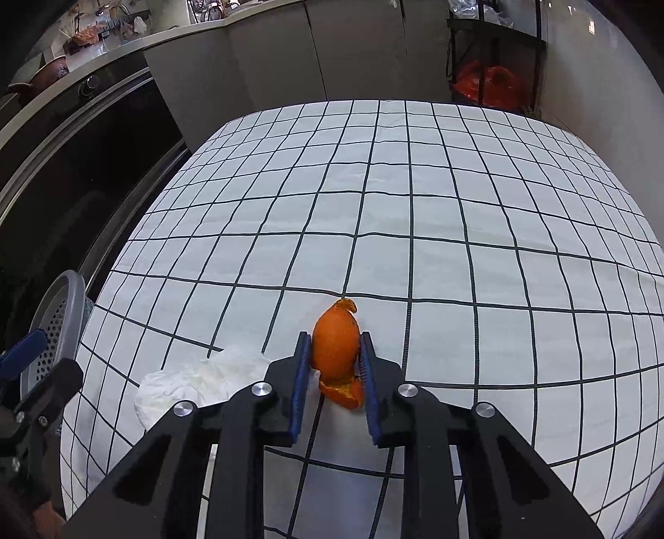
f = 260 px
### Compared with the point at [416, 446], is the point at [474, 381] closer to the camera?
no

### Is the distance from the camera to the point at [339, 172] smaller than the distance from the camera to the point at [375, 474]?
no

### Need depth of the point at [275, 208] from the camera. Report lengths in mm. Tell me briefly.
Close to 207 mm.

### the depth at the point at [434, 149] in mm? Tell me briefly.
223 mm or so.

### The point at [281, 208] is how far from the camera in mm? Answer in a sentence.
The point at [281, 208] sits about 206 mm away.

